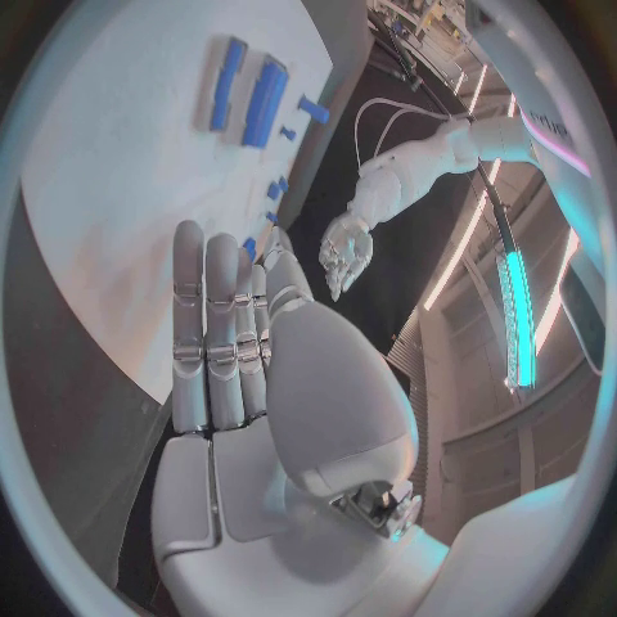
the point at <402, 257> range from camera: 0.957 m.
depth reading for the point at <243, 169>: 0.173 m.
depth to the point at <225, 142>: 0.121 m.
distance camera to the point at <419, 225>: 0.849 m.
